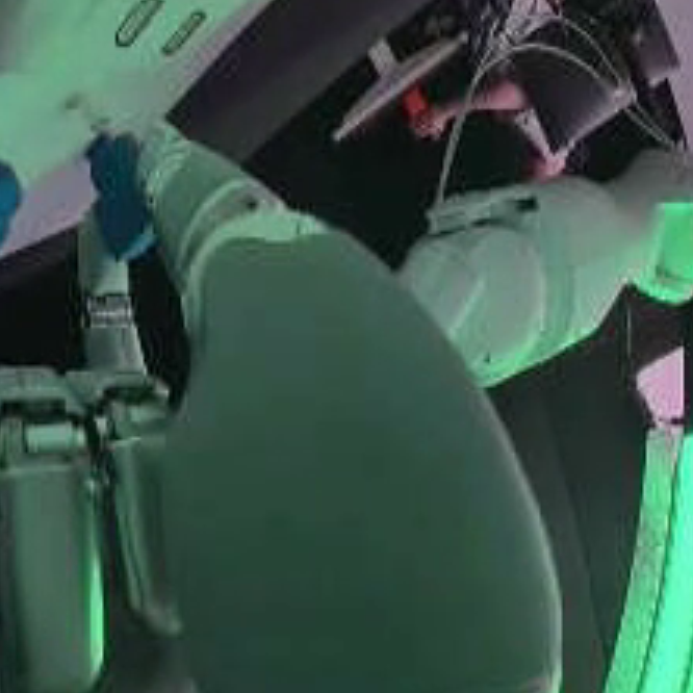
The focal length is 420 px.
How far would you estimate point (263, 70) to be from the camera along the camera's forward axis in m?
0.323

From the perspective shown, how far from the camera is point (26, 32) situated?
3.38 inches

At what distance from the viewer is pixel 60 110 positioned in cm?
14.6

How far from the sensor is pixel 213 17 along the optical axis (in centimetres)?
17.3

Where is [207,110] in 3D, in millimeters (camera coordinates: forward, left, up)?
(310, 106, 156)

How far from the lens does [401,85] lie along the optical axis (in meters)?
1.415

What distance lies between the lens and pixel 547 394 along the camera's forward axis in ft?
7.380

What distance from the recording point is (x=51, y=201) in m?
0.215

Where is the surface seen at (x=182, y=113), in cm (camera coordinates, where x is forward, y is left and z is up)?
(27.0, 11.2, 13.6)

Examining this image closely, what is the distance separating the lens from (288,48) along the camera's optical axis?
0.314 metres

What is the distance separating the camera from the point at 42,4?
0.082 m

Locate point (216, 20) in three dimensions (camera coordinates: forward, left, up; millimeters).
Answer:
(178, 56, 130)

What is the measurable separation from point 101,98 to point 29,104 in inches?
1.84
